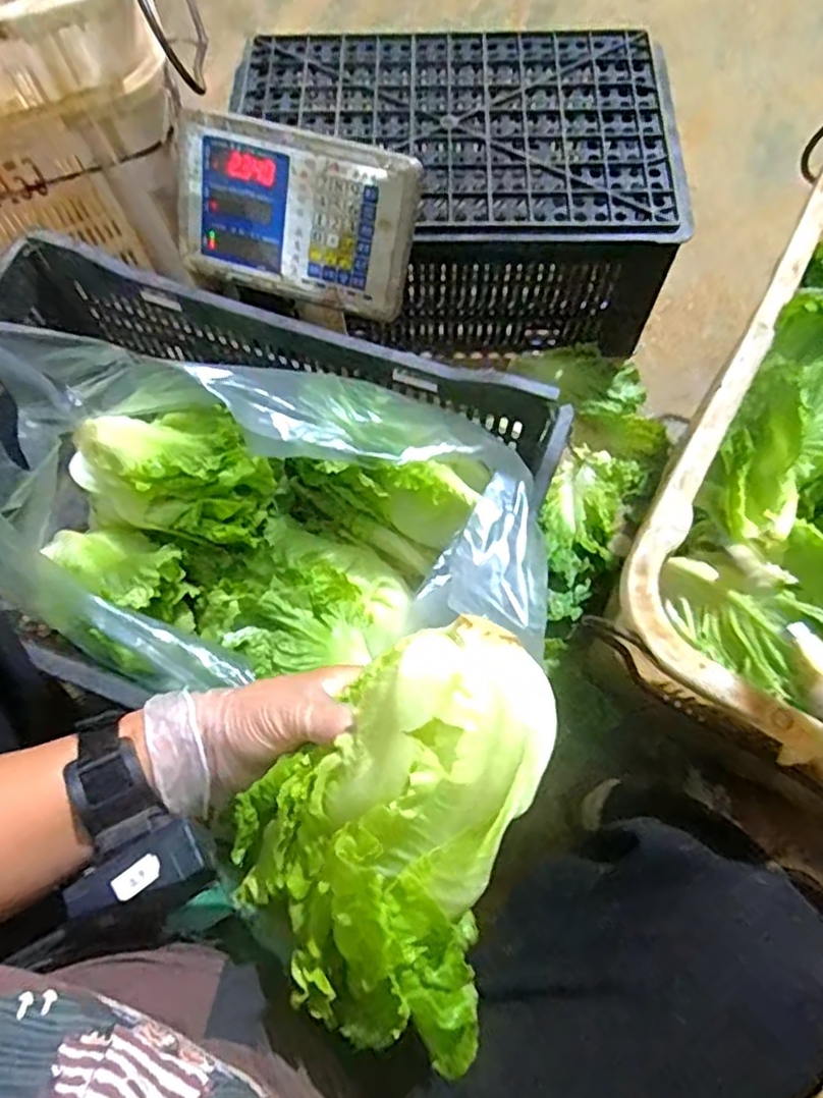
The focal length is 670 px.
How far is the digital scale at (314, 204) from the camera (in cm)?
68.8
